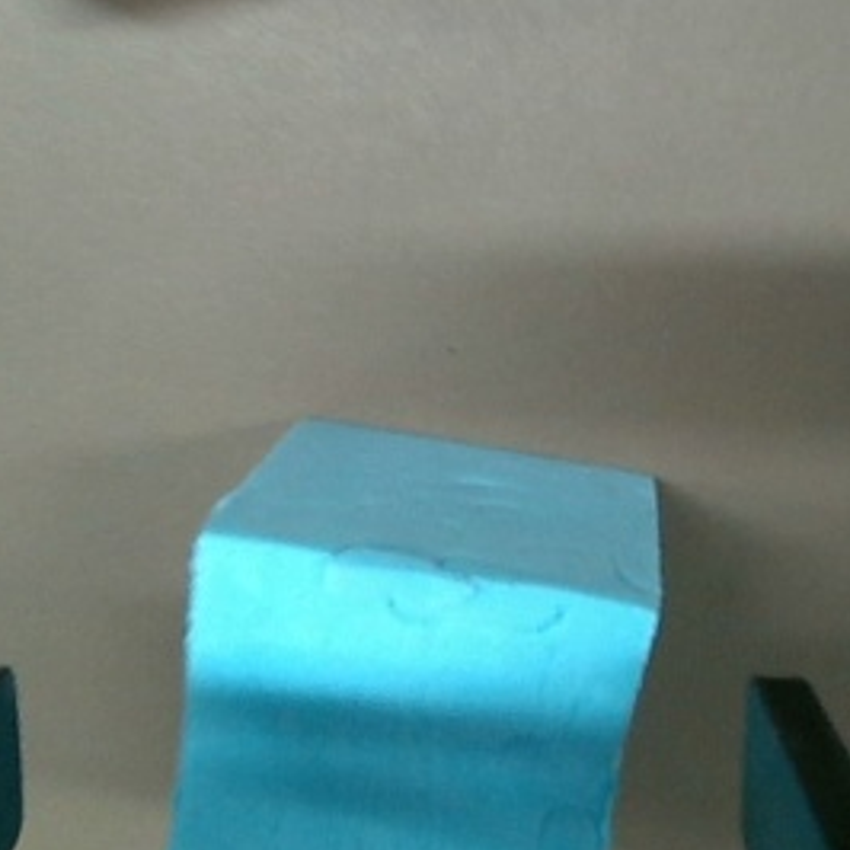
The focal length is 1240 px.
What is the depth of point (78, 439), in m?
0.234
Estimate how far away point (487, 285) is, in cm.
21.9
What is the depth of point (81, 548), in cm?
23.6
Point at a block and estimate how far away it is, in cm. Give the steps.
Pixel: (420, 615)
Opposite edges: (186, 678), (618, 753)
Size in the image = √((618 − 186)² + (753 − 678)²) = 438 px
Physical size ≈ 5.9 cm
Depth = focal length × physical size / size in the image = 1240 × 5.9 / 438 = 16.7 cm
